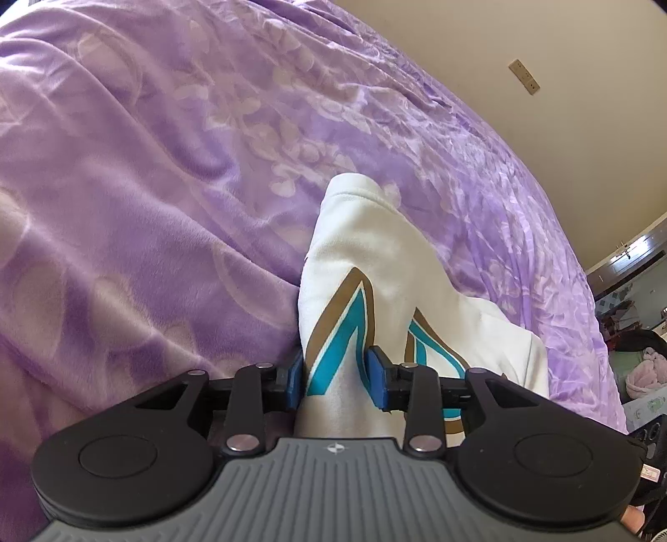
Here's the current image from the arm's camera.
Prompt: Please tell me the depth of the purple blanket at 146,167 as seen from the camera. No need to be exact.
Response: Around 0.14 m.

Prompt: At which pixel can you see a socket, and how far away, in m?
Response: 524,76, 1.33 m

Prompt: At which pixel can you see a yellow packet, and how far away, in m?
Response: There isn't a yellow packet in this view.

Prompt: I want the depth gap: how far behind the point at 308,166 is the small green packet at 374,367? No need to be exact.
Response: I can't tell, because I don't see any small green packet.

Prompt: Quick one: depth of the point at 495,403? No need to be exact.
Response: Around 0.07 m.

